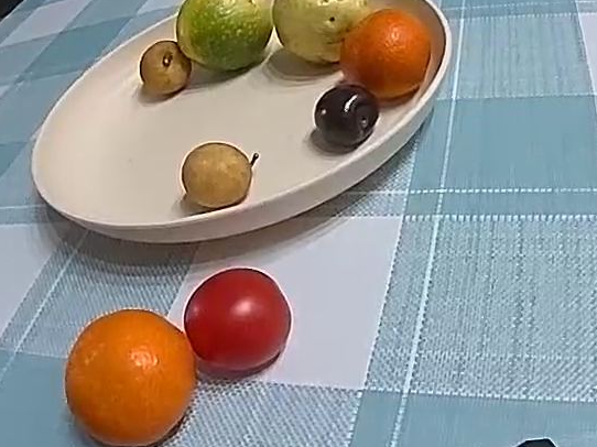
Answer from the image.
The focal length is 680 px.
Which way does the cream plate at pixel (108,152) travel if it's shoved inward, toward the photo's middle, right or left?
right
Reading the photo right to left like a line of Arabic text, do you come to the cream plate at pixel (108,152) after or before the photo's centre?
after
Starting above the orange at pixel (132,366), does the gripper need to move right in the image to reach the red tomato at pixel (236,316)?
yes
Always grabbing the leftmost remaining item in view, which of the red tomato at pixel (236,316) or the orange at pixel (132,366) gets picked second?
the red tomato
